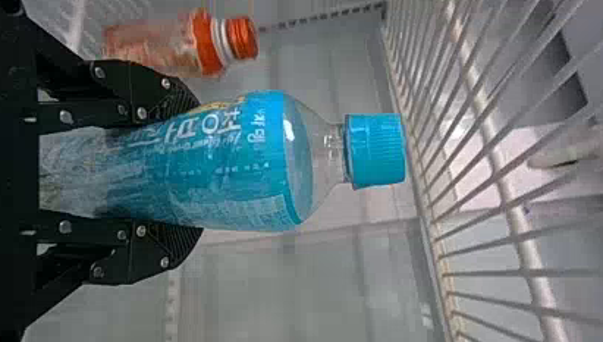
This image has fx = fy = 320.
The 3D distance between the point at (x=298, y=71) and the blue bottle seen at (x=232, y=165) comes to 346mm.
Measured from the camera, the farther of the point at (x=326, y=16) and the blue bottle seen at (x=232, y=165) is the point at (x=326, y=16).
By my estimate, the point at (x=376, y=74) is 414mm from the camera.
In terms of distance to the camera, between the point at (x=298, y=71) and the point at (x=401, y=242) the larger belongs to the point at (x=298, y=71).
